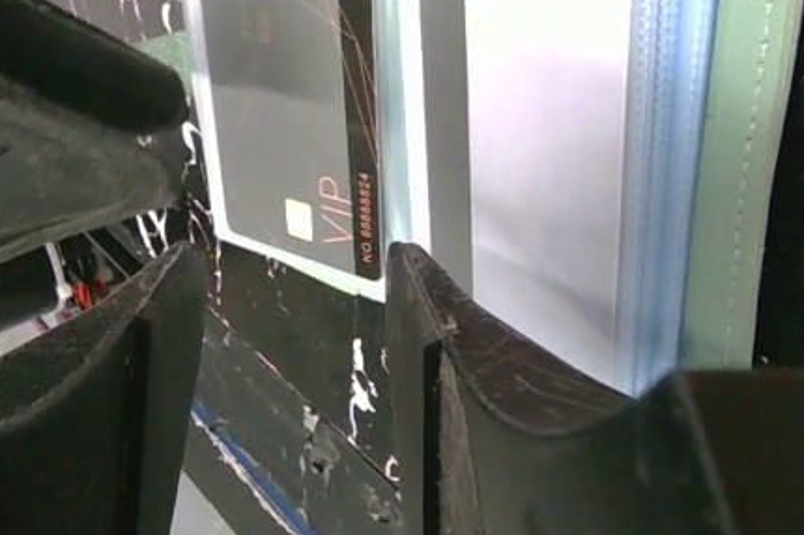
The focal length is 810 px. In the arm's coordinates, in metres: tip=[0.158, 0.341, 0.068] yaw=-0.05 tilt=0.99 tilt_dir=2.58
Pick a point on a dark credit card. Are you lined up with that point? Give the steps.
Dark credit card: at (287, 81)
Going straight down, the gripper lands at: (448, 195)
Error right in the image: about -0.052 m
Error up in the image: about 0.012 m
Image right, in the arm's axes = (cos(yaw), sin(yaw)) = (cos(-0.05), sin(-0.05)) = (0.999, -0.050)
Image up, in the arm's axes = (-sin(yaw), cos(yaw)) = (0.050, 0.999)
Move = error right * image right + error up * image up = -0.052 * (0.999, -0.050) + 0.012 * (0.050, 0.999) = (-0.051, 0.015) m
New position = tip + move = (0.158, 0.341) + (-0.051, 0.015) = (0.107, 0.356) m
Length of the move = sqrt((-0.051)^2 + 0.015^2) = 0.053 m
Lined up (within 0.02 m)? 0.053 >= 0.02, so no
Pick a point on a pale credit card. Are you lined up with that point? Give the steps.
Pale credit card: at (530, 128)
Going straight down, the gripper lands at: (448, 195)
Error right in the image: about 0.019 m
Error up in the image: about 0.022 m
Image right, in the arm's axes = (cos(yaw), sin(yaw)) = (cos(-0.05), sin(-0.05)) = (0.999, -0.050)
Image up, in the arm's axes = (-sin(yaw), cos(yaw)) = (0.050, 0.999)
Move = error right * image right + error up * image up = 0.019 * (0.999, -0.050) + 0.022 * (0.050, 0.999) = (0.020, 0.021) m
New position = tip + move = (0.158, 0.341) + (0.020, 0.021) = (0.178, 0.362) m
Length of the move = sqrt(0.020^2 + 0.021^2) = 0.029 m
Lined up (within 0.02 m)? 0.029 >= 0.02, so no
